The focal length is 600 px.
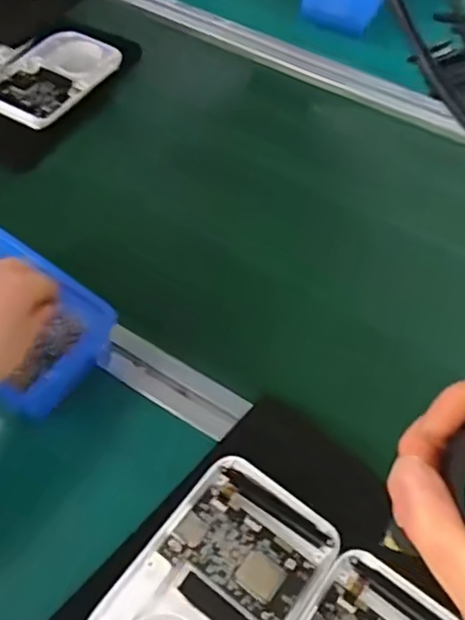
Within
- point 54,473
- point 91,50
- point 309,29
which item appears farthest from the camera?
point 309,29

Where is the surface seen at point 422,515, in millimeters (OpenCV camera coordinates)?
(64, 70, 208)

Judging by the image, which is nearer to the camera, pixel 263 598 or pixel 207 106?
pixel 263 598

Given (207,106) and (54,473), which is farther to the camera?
(207,106)

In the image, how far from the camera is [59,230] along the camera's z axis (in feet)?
1.902

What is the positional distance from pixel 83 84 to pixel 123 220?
0.179 m

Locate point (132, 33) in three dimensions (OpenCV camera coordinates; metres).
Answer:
(-0.111, -0.307, 0.667)

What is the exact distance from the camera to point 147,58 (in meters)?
0.682

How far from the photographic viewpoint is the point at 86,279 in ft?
1.904

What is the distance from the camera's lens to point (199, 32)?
0.671 meters

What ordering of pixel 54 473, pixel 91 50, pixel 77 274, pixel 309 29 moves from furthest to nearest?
pixel 309 29 → pixel 91 50 → pixel 77 274 → pixel 54 473

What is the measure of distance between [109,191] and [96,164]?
34mm

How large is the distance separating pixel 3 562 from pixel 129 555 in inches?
3.76

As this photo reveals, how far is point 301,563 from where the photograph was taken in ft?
1.253

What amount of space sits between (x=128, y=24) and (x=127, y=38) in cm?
1.5

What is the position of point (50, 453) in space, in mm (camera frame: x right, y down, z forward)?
(-133, 105, 432)

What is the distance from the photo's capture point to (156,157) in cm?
60.5

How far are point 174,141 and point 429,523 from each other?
48.7cm

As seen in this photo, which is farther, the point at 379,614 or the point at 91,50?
the point at 91,50

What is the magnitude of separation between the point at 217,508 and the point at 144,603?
0.242 ft

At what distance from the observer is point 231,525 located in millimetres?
392

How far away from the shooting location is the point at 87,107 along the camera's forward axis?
64.1 cm

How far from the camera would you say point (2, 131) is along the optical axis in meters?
0.606
